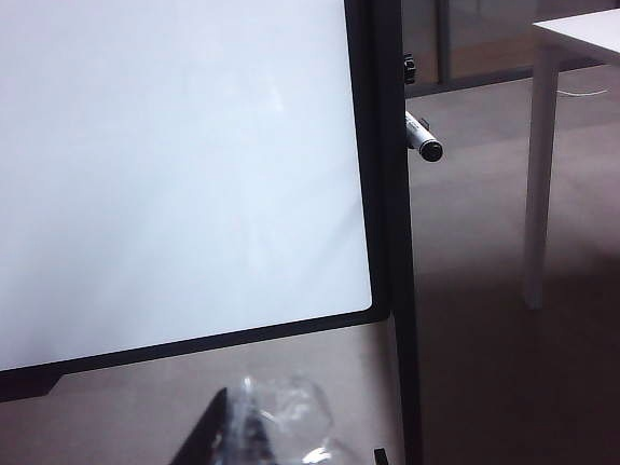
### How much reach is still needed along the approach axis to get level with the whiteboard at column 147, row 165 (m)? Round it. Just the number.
0.29

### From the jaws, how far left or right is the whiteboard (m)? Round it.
left: 0.11

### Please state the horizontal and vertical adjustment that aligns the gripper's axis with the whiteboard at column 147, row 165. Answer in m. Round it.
left: 0.11; down: 0.10

